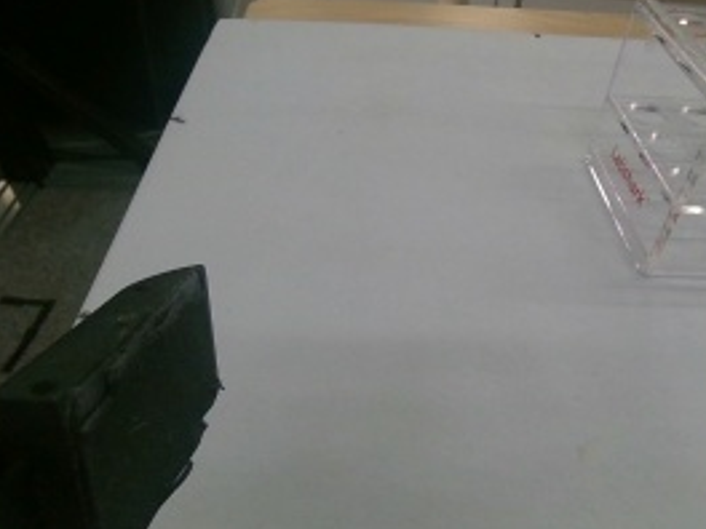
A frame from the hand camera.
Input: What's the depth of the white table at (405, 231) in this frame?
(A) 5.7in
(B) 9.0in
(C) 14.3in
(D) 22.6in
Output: B
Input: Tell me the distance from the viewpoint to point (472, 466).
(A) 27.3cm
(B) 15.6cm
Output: B
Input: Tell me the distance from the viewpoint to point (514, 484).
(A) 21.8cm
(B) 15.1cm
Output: B
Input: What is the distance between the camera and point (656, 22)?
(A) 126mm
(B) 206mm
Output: B
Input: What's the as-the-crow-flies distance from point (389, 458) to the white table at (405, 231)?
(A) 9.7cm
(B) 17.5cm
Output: A
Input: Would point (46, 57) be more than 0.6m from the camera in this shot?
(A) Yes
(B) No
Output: A
